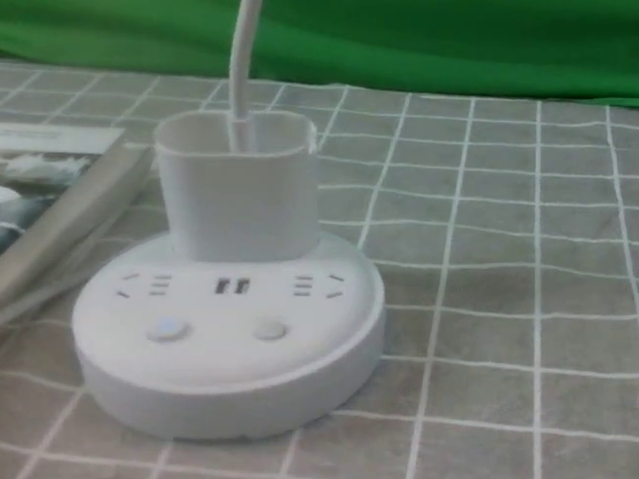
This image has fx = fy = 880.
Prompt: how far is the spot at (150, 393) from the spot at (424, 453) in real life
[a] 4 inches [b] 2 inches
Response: a

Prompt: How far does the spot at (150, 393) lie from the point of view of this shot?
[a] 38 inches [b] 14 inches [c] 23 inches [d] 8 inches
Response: b

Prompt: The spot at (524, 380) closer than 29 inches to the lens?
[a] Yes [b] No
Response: a

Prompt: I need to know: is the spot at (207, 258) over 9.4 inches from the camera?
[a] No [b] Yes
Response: b

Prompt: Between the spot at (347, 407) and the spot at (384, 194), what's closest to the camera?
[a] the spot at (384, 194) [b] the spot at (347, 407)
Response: b

